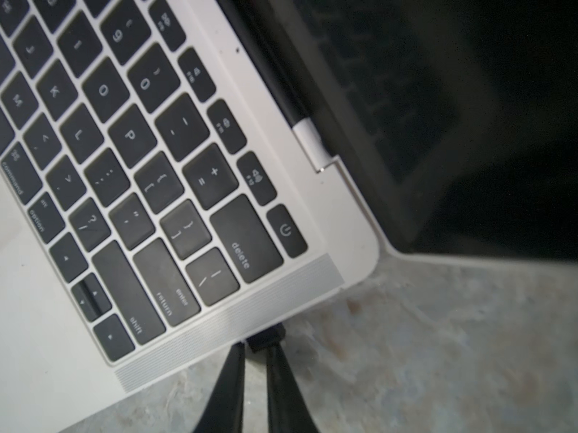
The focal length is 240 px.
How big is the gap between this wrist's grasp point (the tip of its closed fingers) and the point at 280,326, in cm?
1.4

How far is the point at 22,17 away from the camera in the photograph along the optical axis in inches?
3.16

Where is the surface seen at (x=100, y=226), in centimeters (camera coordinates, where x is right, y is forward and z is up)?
(-7.7, 8.9, -0.4)

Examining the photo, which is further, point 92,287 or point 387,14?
point 92,287

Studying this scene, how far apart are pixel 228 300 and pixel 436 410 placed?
0.083 metres

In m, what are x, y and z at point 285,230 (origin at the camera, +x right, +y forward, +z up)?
(-0.002, 0.083, -0.004)

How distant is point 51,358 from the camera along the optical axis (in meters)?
0.102

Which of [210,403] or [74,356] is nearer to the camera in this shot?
[210,403]

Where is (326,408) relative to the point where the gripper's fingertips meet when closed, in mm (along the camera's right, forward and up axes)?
(26, 4, -20)

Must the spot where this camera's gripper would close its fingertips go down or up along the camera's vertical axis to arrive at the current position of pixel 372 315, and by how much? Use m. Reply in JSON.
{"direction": "up", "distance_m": 0.018}

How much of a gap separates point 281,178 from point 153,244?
0.181 ft

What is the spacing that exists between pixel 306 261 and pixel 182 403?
0.088 meters

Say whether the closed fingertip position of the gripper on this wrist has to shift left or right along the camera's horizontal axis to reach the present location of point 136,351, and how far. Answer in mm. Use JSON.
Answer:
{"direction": "left", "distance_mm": 54}

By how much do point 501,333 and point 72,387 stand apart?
17.6 centimetres

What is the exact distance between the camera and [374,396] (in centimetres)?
9.6

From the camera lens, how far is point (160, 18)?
0.249 feet

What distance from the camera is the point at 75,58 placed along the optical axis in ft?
0.264

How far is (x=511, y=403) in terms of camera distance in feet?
0.299

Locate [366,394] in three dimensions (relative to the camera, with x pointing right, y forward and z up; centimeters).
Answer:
(2.8, 9.6, -6.3)

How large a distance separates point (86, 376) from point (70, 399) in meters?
0.018

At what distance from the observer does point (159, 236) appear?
8.8cm

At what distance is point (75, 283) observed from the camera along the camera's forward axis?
95mm

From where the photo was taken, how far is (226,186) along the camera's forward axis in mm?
82

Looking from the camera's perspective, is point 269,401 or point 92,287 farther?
point 92,287

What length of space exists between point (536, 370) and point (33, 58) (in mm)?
206
